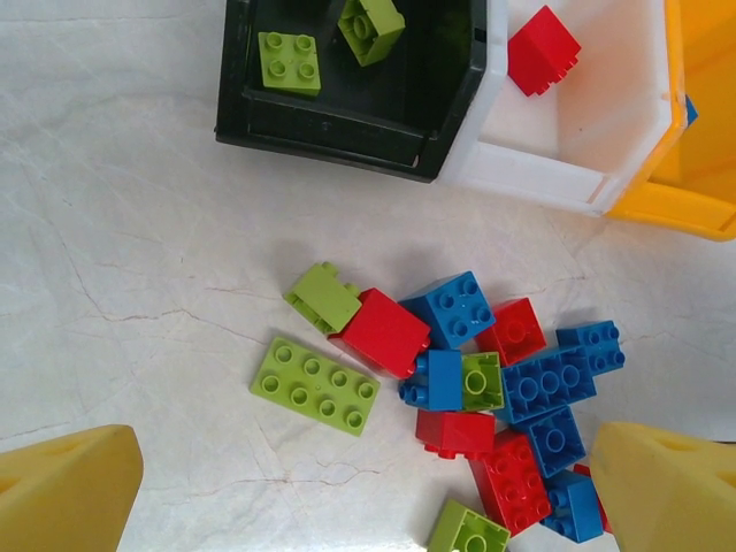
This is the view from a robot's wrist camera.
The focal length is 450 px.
The camera is separated from the spot at pixel 409,221 by 0.28 m.
The vector from the spot at pixel 137,529 to the spot at pixel 708,245 has a length of 0.44 m.
The camera is separated from the spot at pixel 73,253 by 0.22 m.
